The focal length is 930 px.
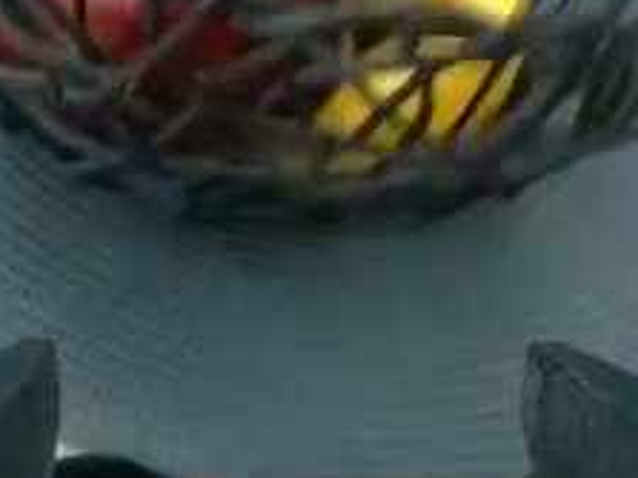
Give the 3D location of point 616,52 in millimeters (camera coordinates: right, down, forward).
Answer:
(65, -41, 212)

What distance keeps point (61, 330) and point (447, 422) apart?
0.377 feet

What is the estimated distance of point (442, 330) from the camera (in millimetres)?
299

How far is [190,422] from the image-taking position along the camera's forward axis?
0.252m

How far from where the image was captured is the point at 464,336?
0.987 ft

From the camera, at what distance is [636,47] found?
0.700ft

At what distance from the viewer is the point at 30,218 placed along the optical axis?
0.281 metres

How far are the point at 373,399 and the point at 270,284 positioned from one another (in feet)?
0.158

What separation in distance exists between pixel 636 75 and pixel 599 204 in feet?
0.473

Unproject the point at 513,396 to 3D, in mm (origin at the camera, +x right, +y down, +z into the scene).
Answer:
(58, 47, 289)

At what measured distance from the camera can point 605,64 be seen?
0.215m

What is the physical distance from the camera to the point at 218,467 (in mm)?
245

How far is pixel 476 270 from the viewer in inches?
12.64

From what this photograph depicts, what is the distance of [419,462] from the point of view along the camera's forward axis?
0.867 feet

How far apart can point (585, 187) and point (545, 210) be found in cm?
2.5

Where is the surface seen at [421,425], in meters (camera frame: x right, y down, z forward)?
(0.029, 0.053, 0.273)
